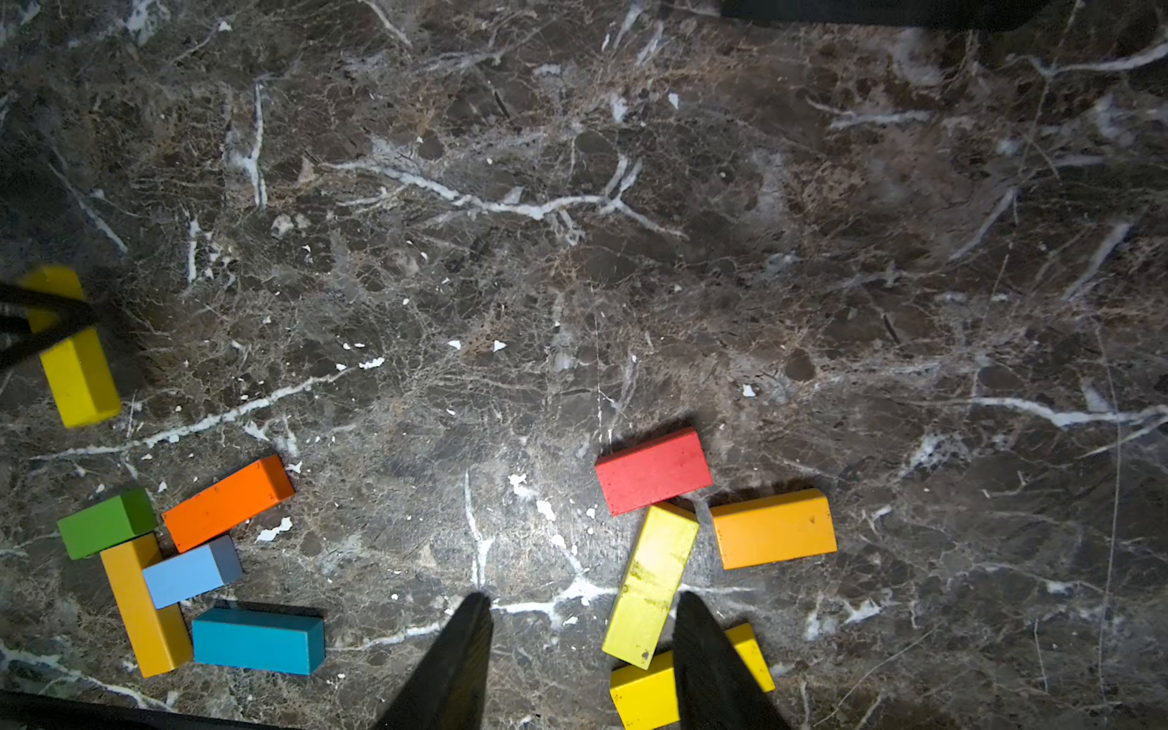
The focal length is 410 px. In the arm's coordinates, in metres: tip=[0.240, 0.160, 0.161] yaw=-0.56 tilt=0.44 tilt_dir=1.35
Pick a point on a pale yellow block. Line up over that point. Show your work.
Pale yellow block: at (651, 581)
Where the gripper would land: (618, 456)
Error right in the image ≈ 0.020 m
Error up in the image ≈ -0.068 m
Image right, in the arm's axes = (cos(yaw), sin(yaw)) = (cos(-0.56), sin(-0.56)) = (0.847, -0.531)
Image up, in the arm's axes = (-sin(yaw), cos(yaw)) = (0.531, 0.847)
Move = error right · image right + error up · image up = 0.020 · (0.847, -0.531) + (-0.068) · (0.531, 0.847) = (-0.019, -0.068) m
Target = tip + move = (0.240, 0.160) + (-0.019, -0.068) = (0.221, 0.092) m
Length of the move = √((-0.019)² + (-0.068)²) = 0.071 m
Lined up before moving (within 0.02 m)? 0.071 ≥ 0.02, so no
